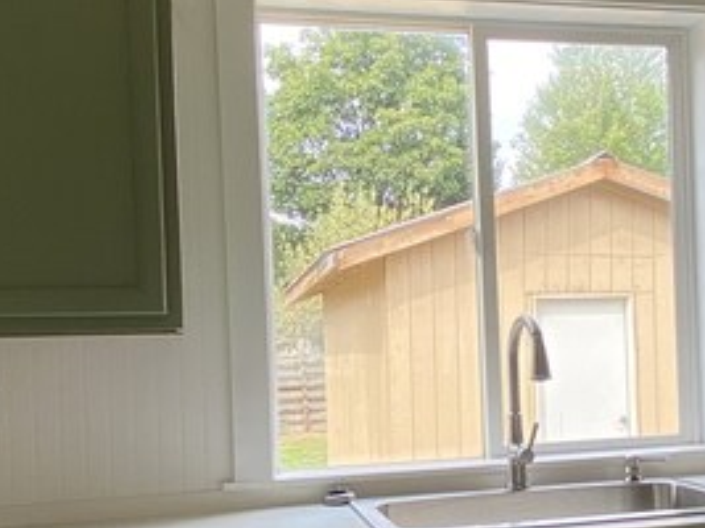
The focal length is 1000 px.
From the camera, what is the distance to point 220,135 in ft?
8.12

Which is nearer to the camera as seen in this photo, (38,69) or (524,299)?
(38,69)

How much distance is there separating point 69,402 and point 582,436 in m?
1.30

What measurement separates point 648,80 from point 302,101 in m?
0.98

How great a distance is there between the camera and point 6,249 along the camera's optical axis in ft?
6.75

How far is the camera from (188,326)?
7.95ft

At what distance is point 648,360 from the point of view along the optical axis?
2.71 meters

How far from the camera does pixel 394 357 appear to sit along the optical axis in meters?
2.59

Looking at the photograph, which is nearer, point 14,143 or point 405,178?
point 14,143

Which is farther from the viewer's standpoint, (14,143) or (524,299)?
(524,299)

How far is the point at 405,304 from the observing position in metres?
2.60

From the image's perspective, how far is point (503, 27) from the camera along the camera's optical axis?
2718 millimetres

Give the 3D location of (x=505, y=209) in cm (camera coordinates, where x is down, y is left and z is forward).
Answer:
(-14, -41, 267)

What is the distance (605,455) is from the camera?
8.39 ft

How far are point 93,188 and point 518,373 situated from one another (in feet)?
3.60

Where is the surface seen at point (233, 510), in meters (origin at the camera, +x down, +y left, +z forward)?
(0.58, 0.28, 2.36)

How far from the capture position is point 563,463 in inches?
99.0

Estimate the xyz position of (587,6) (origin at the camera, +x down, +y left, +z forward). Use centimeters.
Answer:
(-67, -62, 267)

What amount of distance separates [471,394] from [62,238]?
110 centimetres

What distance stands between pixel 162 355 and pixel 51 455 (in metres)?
0.33

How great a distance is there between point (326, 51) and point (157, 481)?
1.15m
